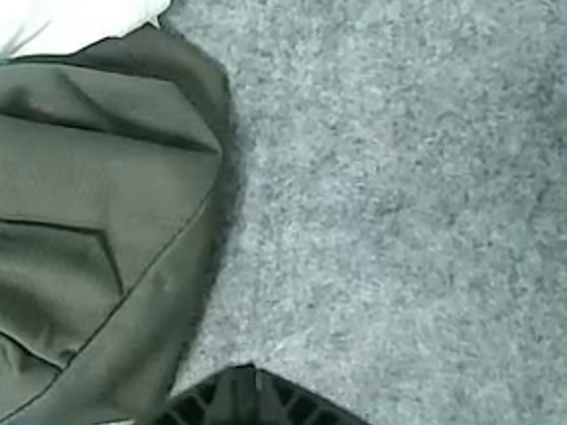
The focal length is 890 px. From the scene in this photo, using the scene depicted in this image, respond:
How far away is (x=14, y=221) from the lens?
225 millimetres

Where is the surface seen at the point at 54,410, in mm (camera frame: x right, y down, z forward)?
(-59, 51, 230)

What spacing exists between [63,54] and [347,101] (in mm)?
77

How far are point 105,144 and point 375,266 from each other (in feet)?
0.263

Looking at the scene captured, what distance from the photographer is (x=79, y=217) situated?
229 millimetres

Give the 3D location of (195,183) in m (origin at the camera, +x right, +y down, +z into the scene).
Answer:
(-0.023, -0.007, 0.235)

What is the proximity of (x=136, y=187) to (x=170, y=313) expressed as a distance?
3.5cm

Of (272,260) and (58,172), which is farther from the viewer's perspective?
(272,260)

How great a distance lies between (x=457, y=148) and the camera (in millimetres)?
245

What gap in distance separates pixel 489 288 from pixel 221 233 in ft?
0.252

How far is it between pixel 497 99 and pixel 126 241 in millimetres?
108

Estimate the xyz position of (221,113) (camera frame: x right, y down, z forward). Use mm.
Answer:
(-18, -28, 253)

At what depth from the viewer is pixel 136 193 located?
0.231 meters

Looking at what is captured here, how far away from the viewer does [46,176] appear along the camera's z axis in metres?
0.223

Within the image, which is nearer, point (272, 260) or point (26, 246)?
point (26, 246)

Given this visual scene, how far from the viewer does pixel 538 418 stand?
0.238 meters

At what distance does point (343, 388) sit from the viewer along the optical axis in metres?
0.246

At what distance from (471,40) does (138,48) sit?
0.300 feet

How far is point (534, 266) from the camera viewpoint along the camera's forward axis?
241mm

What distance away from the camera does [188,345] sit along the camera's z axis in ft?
0.835

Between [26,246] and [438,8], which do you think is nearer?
[26,246]
